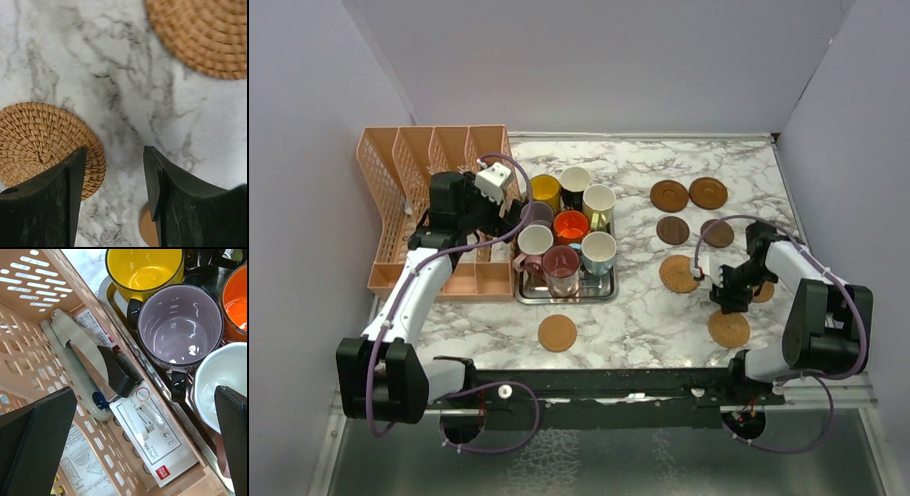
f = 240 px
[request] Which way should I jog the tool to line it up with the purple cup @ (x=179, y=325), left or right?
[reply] Right
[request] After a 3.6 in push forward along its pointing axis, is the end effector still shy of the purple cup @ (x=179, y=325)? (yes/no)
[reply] Yes
